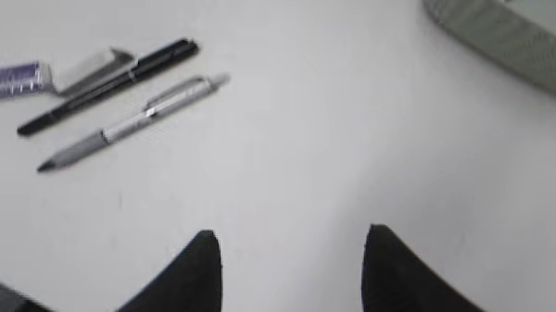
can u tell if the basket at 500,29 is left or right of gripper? Right
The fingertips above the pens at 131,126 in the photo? No
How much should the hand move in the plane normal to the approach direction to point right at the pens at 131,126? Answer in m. Left by 0.11 m, down by 0.03 m
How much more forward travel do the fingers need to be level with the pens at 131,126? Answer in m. 0.20 m
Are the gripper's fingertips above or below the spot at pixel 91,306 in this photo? Above
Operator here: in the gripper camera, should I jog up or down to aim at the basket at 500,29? Up
